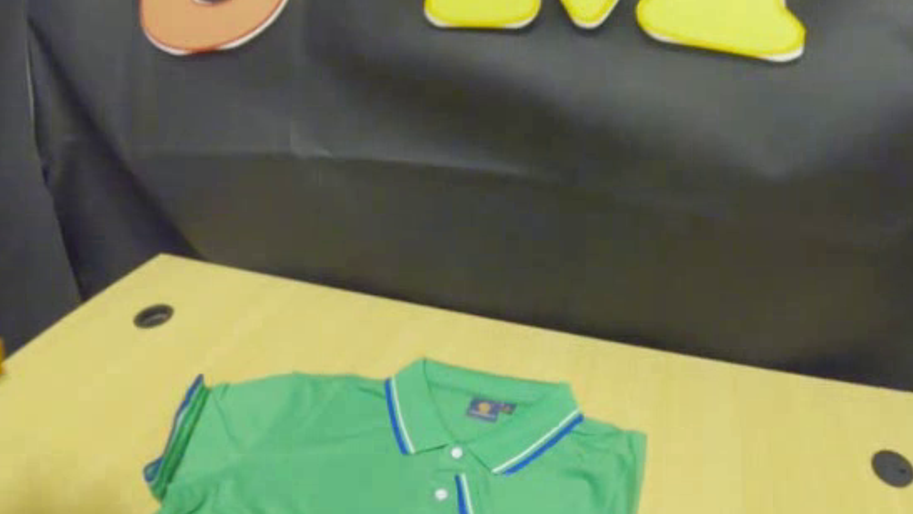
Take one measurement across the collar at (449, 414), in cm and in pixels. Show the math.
True size ≈ 16.1 cm
Opposite edges: (386, 403), (563, 435)
Apparent size = sqrt((563 - 386)^2 + (435 - 403)^2) = 180 px
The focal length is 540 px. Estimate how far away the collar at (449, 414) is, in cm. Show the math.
Depth = focal length * true size / apparent size = 540 * 16.1 / 180 = 48.3 cm
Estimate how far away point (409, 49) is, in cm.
47.9
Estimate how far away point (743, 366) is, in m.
0.557
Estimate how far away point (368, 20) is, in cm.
47.1
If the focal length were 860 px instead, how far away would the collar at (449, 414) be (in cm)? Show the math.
Depth = focal length * true size / apparent size = 860 * 16.1 / 180 = 76.9 cm
